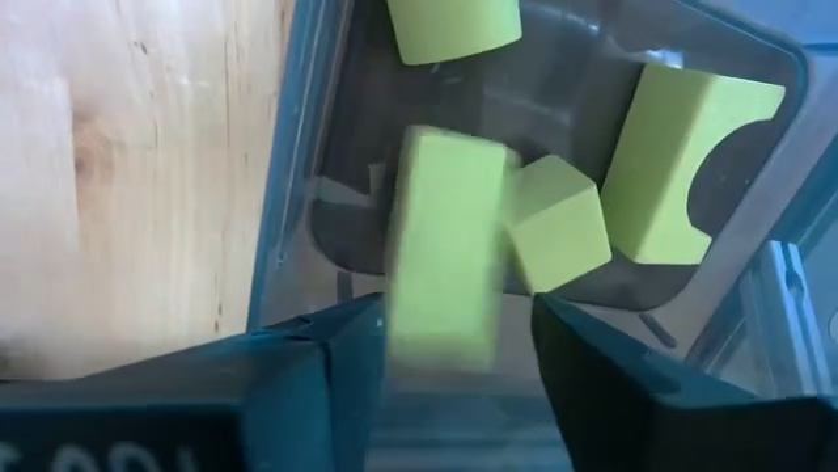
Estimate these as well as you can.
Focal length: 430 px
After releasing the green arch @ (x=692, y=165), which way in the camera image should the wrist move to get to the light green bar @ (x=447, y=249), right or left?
left
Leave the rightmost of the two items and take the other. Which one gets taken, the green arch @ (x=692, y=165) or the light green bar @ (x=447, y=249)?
the light green bar
